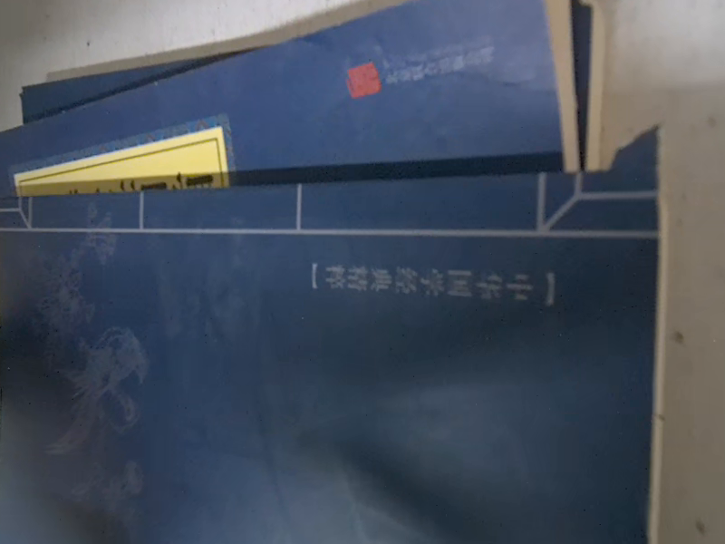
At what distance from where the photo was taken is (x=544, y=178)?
9.9 cm

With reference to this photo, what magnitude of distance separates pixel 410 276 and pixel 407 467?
32 mm

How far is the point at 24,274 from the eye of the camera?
182 millimetres

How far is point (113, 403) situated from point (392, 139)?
0.098 metres

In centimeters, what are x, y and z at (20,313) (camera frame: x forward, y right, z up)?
(18.4, -10.7, -1.2)

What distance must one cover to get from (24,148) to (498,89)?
0.499 ft

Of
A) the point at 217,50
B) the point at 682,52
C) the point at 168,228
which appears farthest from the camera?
the point at 217,50

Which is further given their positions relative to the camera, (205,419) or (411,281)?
(205,419)

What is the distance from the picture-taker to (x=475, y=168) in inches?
4.27

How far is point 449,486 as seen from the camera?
0.105 m

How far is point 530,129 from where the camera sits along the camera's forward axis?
10.4 centimetres

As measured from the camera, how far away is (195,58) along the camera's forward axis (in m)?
0.175

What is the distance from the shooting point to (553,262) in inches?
3.87

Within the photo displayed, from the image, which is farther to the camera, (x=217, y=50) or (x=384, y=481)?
(x=217, y=50)

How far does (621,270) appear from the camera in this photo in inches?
3.72

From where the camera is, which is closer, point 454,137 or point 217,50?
point 454,137

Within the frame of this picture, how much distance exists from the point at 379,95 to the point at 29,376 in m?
0.136

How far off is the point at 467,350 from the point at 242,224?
56 millimetres

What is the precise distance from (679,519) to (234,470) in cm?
9.1

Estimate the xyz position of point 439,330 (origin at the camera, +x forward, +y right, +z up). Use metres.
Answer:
(0.107, 0.013, -0.010)

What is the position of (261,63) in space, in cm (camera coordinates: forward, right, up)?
(13.3, -2.2, 4.2)

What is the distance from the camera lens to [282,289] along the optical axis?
0.125 metres

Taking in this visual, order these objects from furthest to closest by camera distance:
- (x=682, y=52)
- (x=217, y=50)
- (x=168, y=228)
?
(x=217, y=50), (x=168, y=228), (x=682, y=52)
